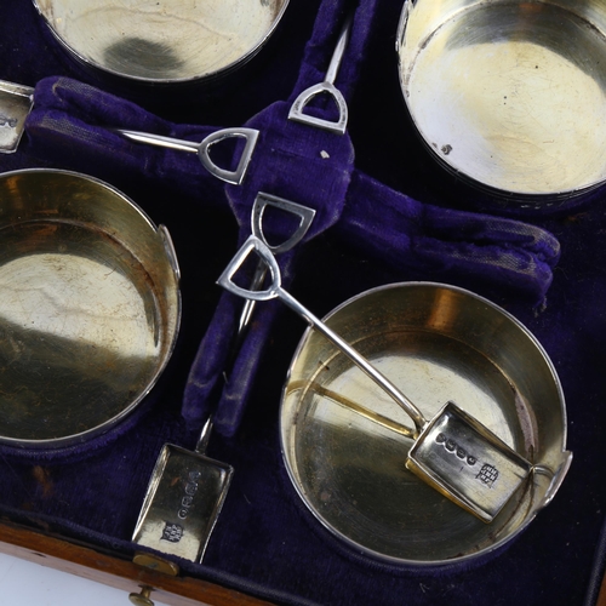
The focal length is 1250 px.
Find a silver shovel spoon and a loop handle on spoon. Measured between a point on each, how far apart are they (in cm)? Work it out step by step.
Silver shovel spoon: pixel (435, 438), depth ~ 24.2 cm
Loop handle on spoon: pixel (312, 320), depth ~ 22.9 cm
Gap across the image ~ 3.3 cm
Depth gap = 24.2 - 22.9 = 1.3 cm
Straight-line distance = sqrt(gap across the image**2 + depth gap**2) = sqrt(3.3**2 + 1.3**2) = 3.5 cm
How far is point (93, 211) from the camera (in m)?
0.255
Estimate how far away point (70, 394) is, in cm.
24.6
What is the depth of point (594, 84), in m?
0.267
